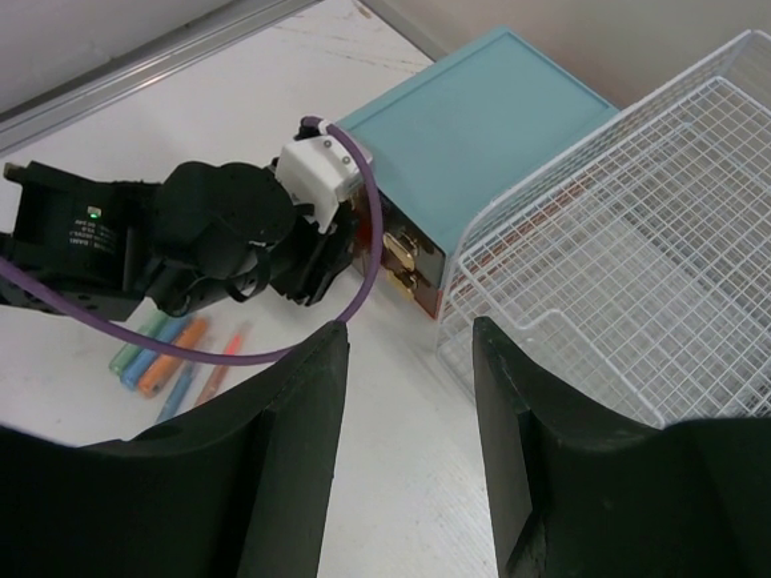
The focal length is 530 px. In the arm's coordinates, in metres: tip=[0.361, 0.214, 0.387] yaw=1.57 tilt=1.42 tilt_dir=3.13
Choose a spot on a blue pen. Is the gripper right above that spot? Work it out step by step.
Blue pen: pixel (173, 328)
Spot straight below the gripper: (393, 498)
Gap right in the picture ≈ -0.216 m
Gap up in the picture ≈ 0.147 m
Picture right, in the arm's axes = (cos(yaw), sin(yaw)) = (cos(1.57), sin(1.57)) = (0.001, 1.000)
Picture up, in the arm's axes = (-sin(yaw), cos(yaw)) = (-1.000, 0.001)
Move = gap right × picture right + gap up × picture up = -0.216 × (0.001, 1.000) + 0.147 × (-1.000, 0.001) = (-0.147, -0.216) m
Goal = tip + move = (0.361, 0.214) + (-0.147, -0.216) = (0.214, -0.002) m
Length of the move = √((-0.147)² + (-0.216)²) = 0.261 m
Lined up (within 0.02 m)? 0.261 ≥ 0.02, so no
